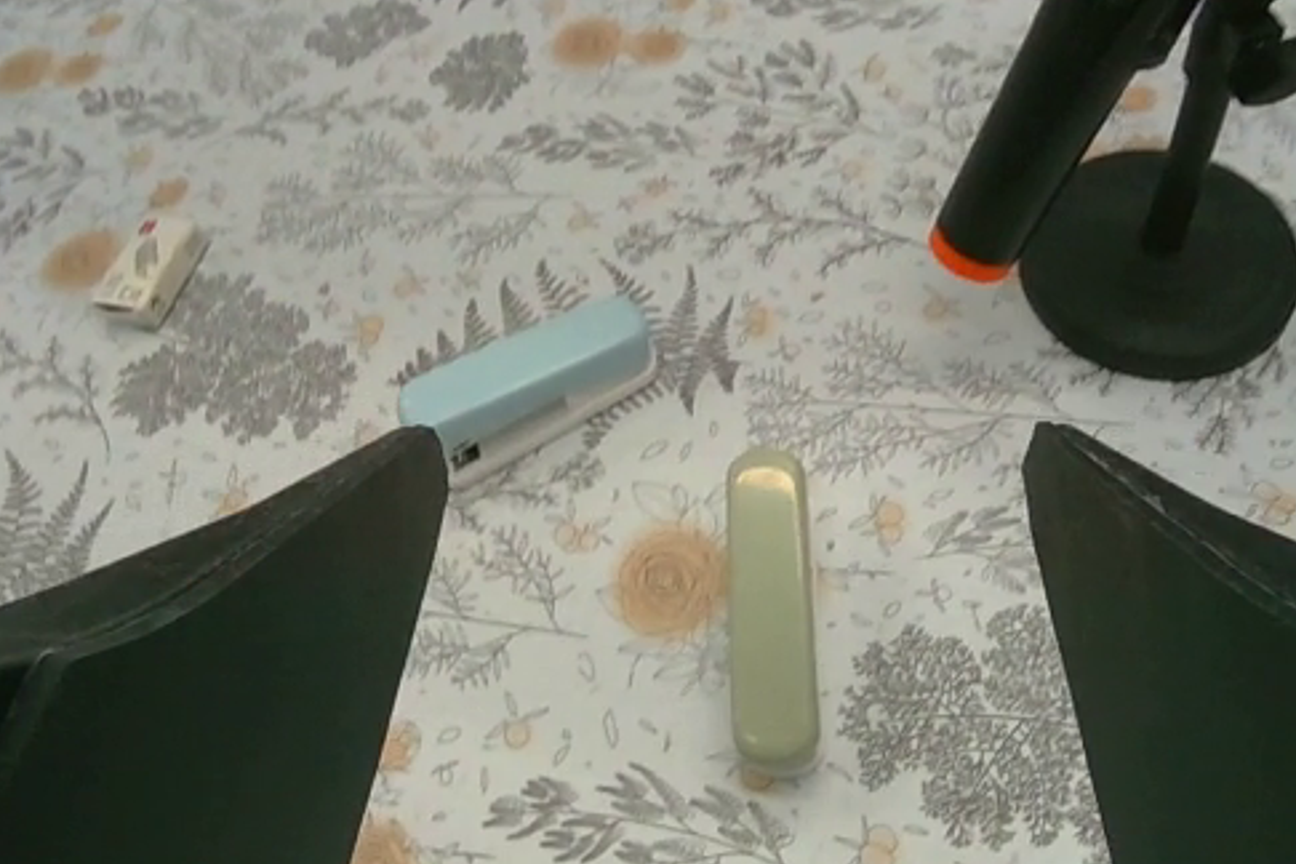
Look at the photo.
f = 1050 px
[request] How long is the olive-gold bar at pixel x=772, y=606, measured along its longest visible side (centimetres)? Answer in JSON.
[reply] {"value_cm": 10.9}
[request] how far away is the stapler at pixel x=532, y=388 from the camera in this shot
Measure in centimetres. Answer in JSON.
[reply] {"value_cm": 41.1}
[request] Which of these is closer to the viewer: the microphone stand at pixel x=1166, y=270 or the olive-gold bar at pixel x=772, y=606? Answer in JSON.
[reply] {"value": "olive-gold bar"}
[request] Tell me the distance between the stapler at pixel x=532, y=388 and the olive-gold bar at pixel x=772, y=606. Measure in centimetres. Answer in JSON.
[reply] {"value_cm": 13.0}
